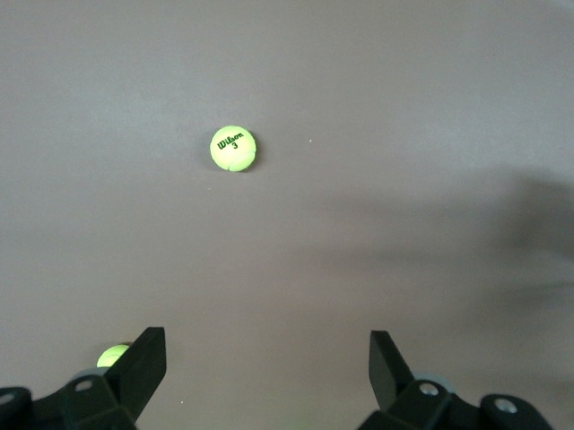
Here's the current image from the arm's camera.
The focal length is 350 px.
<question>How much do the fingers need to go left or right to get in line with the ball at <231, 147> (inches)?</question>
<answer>left: 2.9 inches</answer>
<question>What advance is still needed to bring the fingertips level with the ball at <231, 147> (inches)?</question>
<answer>14.0 inches</answer>
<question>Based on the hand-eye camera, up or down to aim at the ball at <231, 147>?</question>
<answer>up</answer>
